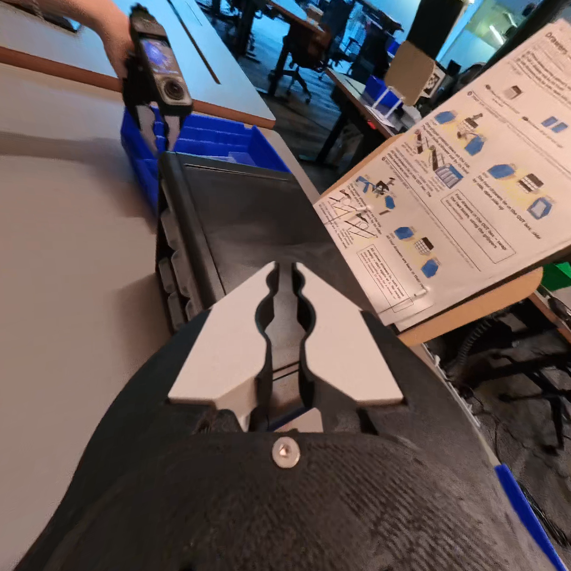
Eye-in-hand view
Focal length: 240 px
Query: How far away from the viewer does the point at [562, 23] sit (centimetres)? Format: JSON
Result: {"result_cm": 35}
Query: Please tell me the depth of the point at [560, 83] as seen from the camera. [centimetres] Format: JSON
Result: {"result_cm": 34}
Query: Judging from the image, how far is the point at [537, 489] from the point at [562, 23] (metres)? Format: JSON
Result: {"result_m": 2.25}
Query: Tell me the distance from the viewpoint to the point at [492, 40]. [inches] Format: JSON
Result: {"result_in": 184}
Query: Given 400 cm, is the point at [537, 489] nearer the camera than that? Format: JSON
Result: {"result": true}
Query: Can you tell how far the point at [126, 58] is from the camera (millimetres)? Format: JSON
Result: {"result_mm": 331}
